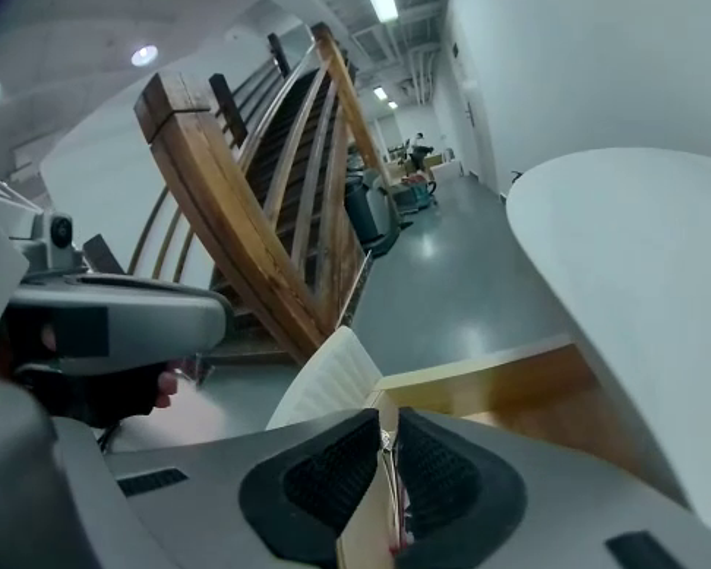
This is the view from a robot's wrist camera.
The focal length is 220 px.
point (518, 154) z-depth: 130cm.
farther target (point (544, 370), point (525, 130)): Point (525, 130).
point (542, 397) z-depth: 18cm.
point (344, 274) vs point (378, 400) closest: Point (378, 400).
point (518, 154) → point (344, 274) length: 162cm.
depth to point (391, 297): 148cm.
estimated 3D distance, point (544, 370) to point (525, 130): 172cm.
